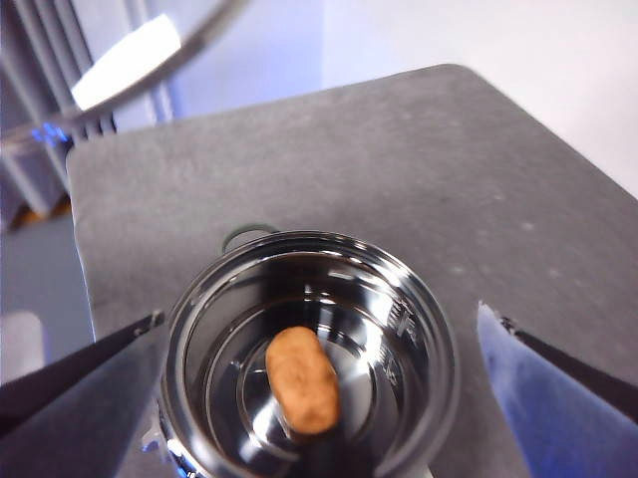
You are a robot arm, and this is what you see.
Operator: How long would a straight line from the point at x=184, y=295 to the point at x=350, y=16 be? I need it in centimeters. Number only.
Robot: 120.7
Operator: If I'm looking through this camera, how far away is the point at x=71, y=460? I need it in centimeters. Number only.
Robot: 8.2
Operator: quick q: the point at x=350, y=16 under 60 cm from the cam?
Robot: no
